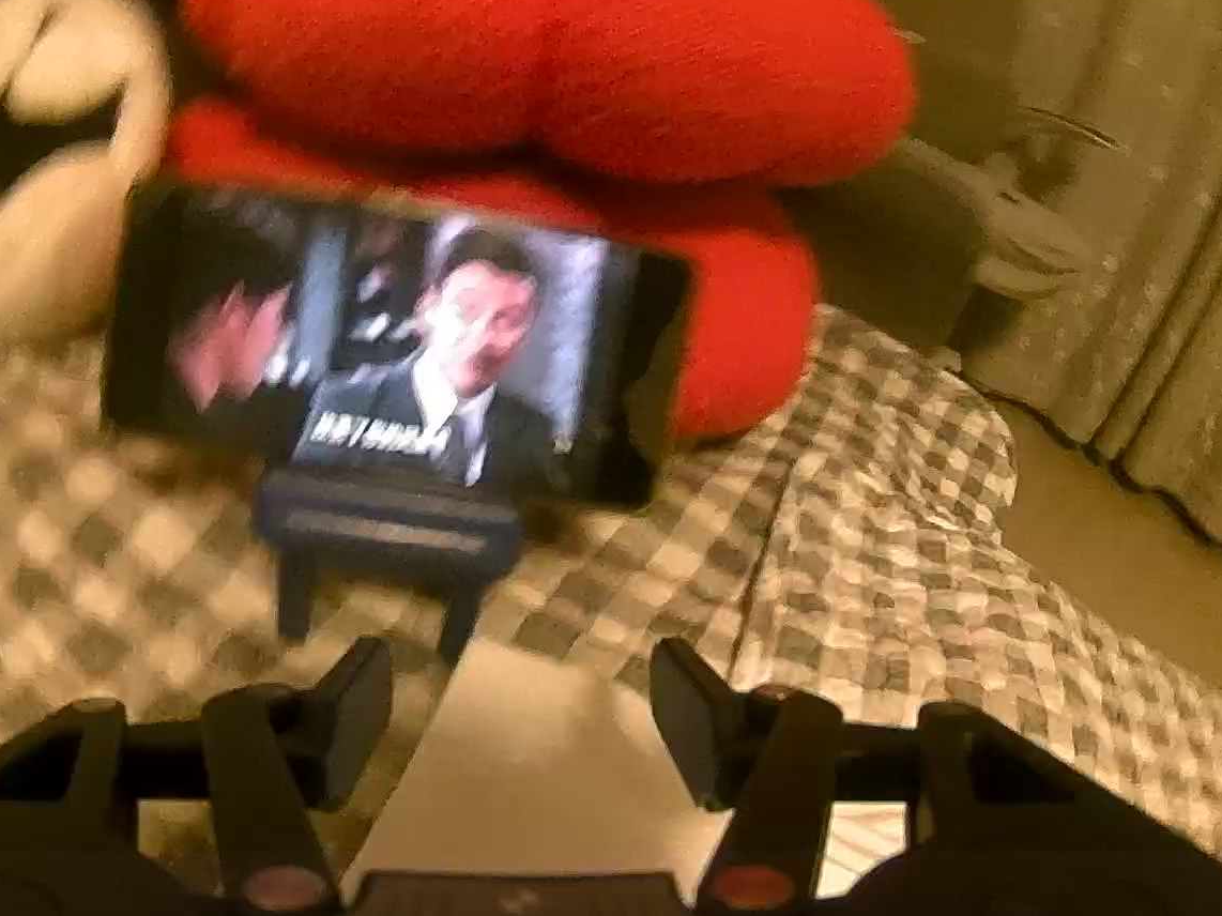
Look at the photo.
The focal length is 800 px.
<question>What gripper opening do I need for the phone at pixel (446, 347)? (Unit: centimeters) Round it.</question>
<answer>Best guess: 7 cm.</answer>
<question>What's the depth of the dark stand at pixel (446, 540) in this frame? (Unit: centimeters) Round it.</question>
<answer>Maybe 21 cm.</answer>
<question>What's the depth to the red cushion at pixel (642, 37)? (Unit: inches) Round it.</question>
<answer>Depth: 9 in.</answer>
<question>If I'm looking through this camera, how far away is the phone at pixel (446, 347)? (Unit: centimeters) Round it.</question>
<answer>Depth: 21 cm.</answer>
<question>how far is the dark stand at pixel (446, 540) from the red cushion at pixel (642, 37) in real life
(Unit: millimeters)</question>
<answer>That's roughly 175 mm.</answer>
